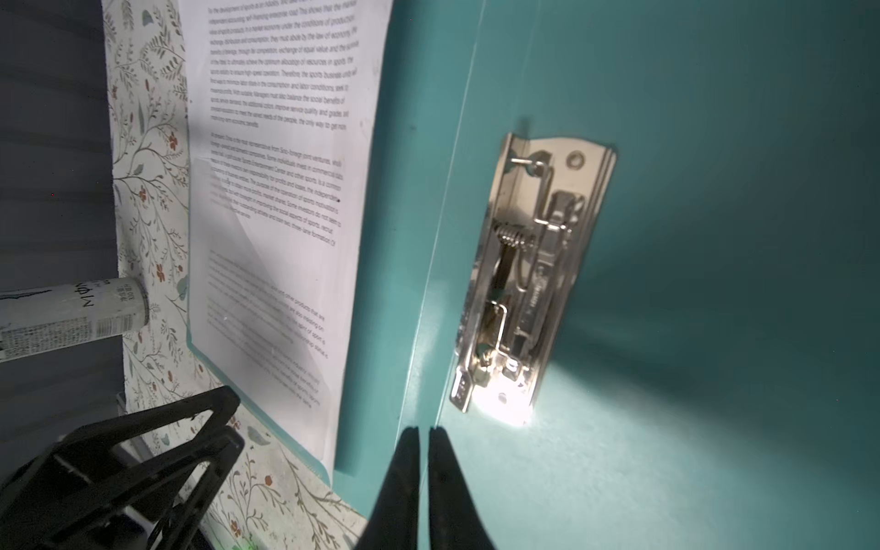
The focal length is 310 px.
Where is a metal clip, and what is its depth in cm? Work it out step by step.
Location: (545, 197)
Endpoints: (476, 402), (564, 138)
Size in pixels = sqrt((564 - 476)**2 + (402 - 138)**2) = 278 px
True size ~ 10.1 cm
Distance = focal length * true size / size in pixels = 310 * 10.1 / 278 = 11.3 cm
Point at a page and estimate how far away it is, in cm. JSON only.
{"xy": [282, 60], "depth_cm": 17.3}
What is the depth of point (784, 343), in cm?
8.1
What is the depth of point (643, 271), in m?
0.096
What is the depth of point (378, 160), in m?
0.145
